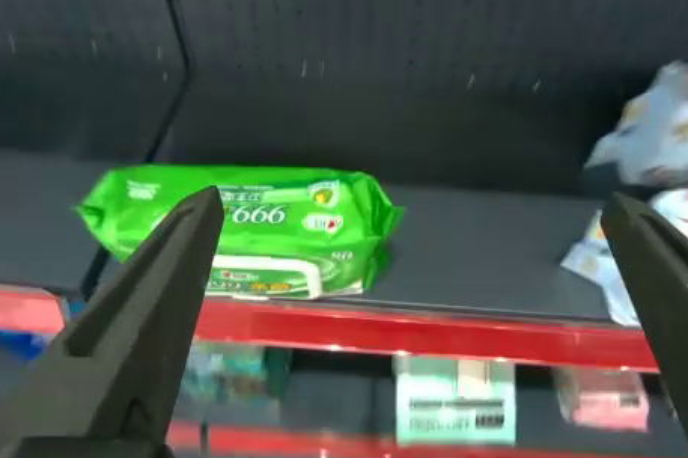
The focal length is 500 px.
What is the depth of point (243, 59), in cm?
57.6
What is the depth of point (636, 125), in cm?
47.8
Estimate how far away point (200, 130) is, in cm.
52.6
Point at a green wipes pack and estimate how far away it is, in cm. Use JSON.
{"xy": [243, 229], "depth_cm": 33.3}
